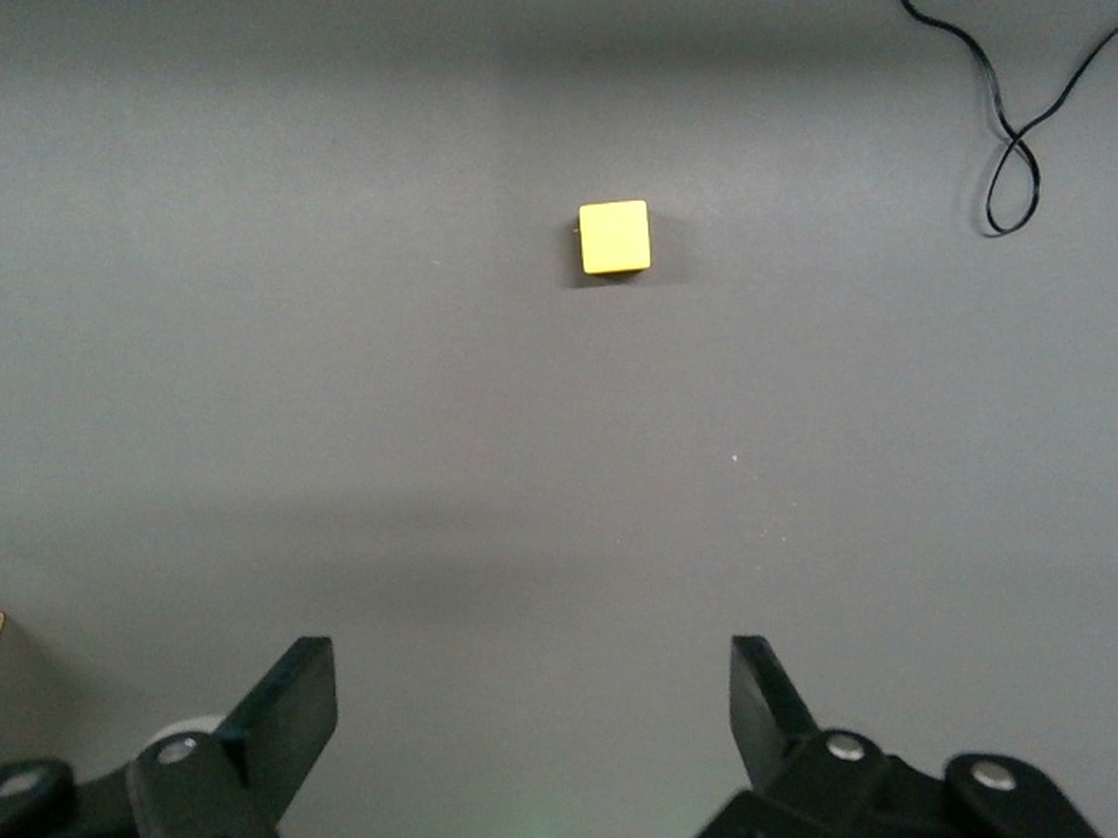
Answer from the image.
the block located at (612, 227) span across = 5.0 cm.
